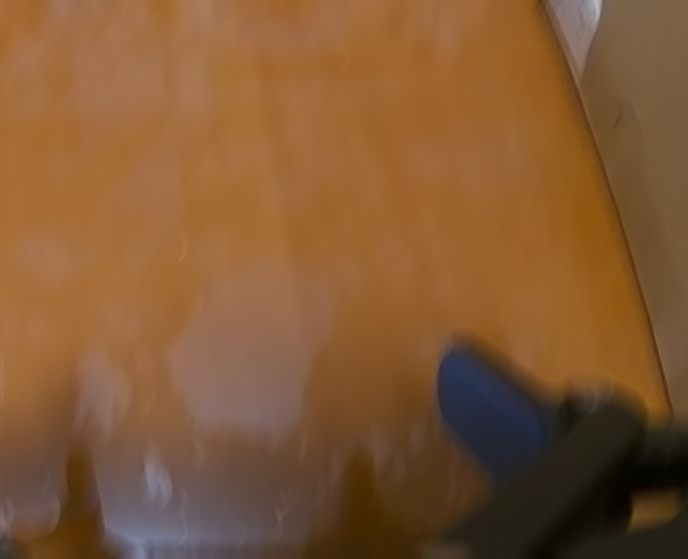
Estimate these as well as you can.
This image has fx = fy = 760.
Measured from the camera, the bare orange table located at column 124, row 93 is 231 mm away.
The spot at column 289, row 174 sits 228 mm from the camera.
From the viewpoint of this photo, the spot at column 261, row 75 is 240 mm away.
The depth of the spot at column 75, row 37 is 237 mm.
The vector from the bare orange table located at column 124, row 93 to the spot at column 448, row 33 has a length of 114 mm.
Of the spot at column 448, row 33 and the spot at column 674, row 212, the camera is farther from the spot at column 448, row 33.
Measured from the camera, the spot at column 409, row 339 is 213 mm away.
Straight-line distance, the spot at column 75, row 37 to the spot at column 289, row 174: 89 mm.
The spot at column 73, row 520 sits 181 mm from the camera.
